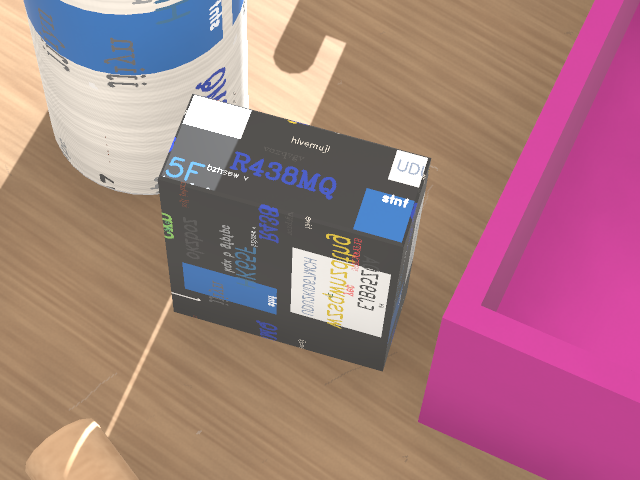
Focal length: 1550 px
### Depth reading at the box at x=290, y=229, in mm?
418 millimeters

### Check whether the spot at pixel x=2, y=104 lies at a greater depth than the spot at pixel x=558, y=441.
Yes

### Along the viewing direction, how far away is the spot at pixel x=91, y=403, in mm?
474 millimeters

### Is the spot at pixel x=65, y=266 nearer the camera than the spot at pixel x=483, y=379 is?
No

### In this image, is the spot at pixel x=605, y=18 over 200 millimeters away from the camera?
Yes

